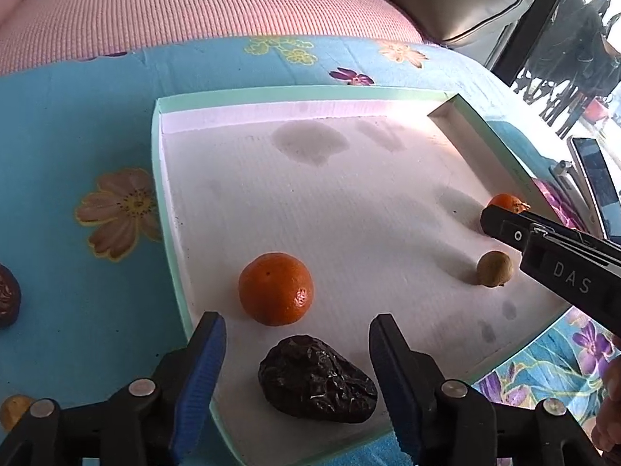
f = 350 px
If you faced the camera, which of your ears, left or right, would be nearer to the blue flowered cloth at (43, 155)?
right

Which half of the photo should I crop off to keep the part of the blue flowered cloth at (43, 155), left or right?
right

